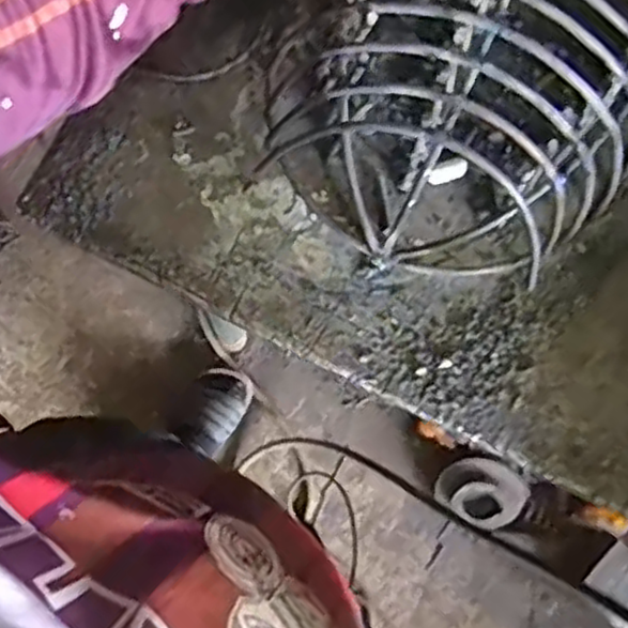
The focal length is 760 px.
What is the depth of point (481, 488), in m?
1.209
